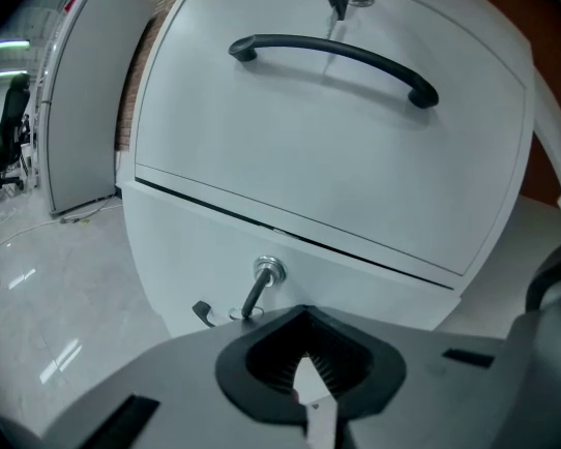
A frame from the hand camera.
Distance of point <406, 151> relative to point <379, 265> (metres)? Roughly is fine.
~0.08 m
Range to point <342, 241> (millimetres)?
~94 mm
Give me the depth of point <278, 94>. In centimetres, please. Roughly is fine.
~8 cm
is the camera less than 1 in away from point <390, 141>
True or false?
false
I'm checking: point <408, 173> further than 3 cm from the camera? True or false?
true
